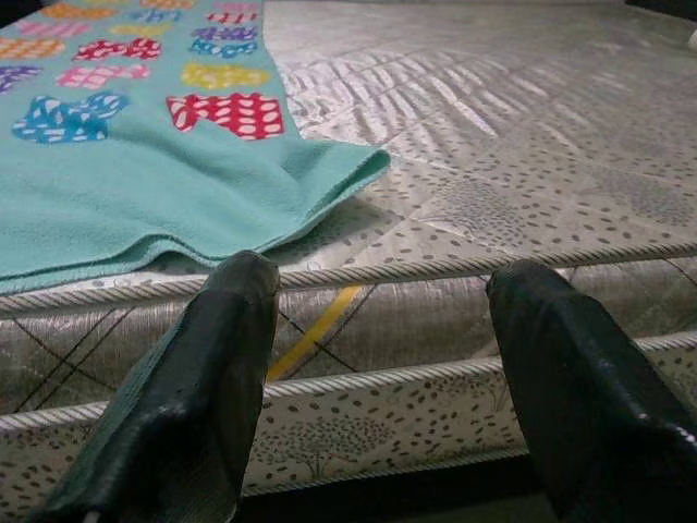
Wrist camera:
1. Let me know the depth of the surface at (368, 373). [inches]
Roughly 12.0 in
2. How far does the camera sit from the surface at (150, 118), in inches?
Roughly 19.1 in
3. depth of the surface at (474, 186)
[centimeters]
Roughly 41.1 cm
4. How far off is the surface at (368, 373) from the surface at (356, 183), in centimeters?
Roughly 13.9 cm
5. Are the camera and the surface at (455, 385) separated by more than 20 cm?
Yes
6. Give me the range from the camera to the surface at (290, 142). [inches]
Roughly 15.7 in
